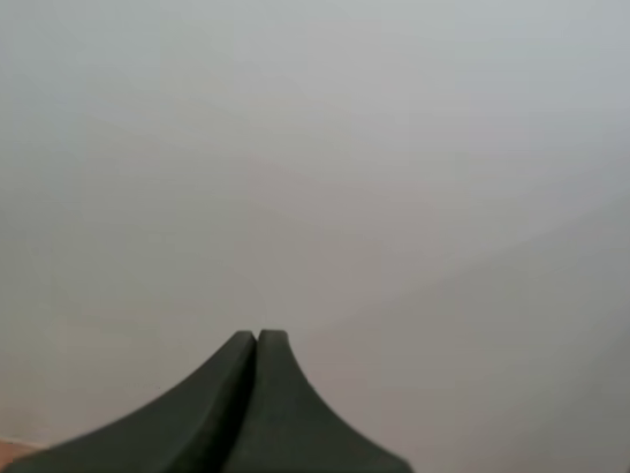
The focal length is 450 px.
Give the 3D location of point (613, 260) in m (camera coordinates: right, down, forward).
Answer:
(0.329, 0.026, 0.492)

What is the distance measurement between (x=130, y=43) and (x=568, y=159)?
0.47m

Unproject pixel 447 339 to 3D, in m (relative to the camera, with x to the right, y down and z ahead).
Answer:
(0.161, 0.125, 0.546)

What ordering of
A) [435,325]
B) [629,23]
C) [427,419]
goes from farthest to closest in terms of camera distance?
[427,419]
[435,325]
[629,23]

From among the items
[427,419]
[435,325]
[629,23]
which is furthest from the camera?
[427,419]

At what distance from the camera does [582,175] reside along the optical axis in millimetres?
466

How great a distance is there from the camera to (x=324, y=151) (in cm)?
47.9

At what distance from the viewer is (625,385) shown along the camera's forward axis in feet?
1.78

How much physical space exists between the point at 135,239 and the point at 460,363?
42.6 centimetres

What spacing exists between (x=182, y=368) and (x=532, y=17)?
0.58m

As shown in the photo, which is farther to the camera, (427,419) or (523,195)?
(427,419)

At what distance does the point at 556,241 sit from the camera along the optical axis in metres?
0.49

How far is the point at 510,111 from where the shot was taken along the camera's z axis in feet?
1.48

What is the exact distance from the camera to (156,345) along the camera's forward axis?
59.3 centimetres

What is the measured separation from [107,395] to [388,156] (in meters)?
0.52

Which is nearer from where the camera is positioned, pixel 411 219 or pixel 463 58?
pixel 463 58

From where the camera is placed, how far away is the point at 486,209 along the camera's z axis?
0.49 meters

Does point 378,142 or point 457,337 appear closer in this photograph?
point 378,142

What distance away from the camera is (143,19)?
0.45 m

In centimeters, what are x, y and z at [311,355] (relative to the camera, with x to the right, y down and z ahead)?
(-0.5, 15.2, 57.3)

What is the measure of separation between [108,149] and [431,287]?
402 mm

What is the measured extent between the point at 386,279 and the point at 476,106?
21.2 cm

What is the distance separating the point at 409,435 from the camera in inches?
23.99
